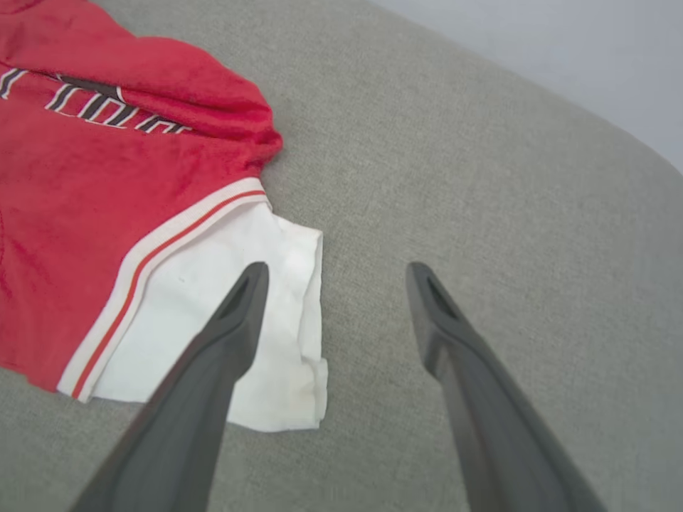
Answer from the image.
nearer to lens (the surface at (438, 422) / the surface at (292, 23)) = surface at (438, 422)
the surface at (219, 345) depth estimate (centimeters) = 7.7
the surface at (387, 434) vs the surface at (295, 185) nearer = surface at (387, 434)
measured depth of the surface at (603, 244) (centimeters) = 28.5
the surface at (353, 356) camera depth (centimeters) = 20.9
